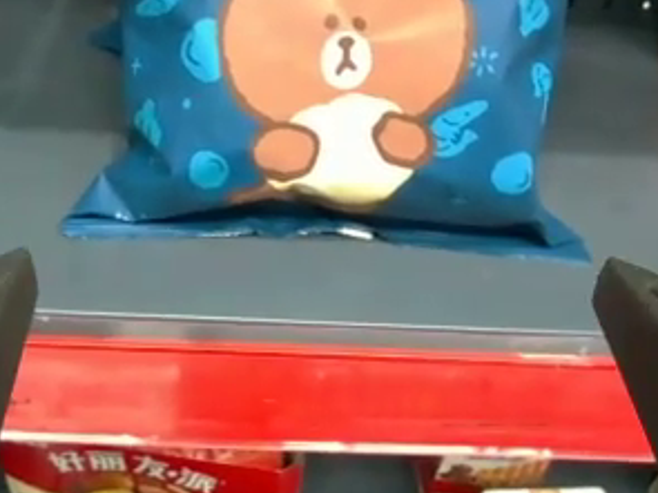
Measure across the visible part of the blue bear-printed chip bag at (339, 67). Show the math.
Actual span ≈ 16.2 cm
Opposite edges: (124, 58), (554, 77)
Span in pixels = √((554 - 124)² + (77 - 58)²) = 430 px
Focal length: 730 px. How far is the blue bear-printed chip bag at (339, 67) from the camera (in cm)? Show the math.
Depth = focal length · actual span / span in pixels = 730 · 16.2 / 430 = 27.5 cm
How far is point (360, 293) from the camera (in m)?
0.28
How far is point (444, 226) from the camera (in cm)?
30.1
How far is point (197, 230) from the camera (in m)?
0.29
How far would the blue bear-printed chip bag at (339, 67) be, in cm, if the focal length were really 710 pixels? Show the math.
Depth = focal length · actual span / span in pixels = 710 · 16.2 / 430 = 26.7 cm
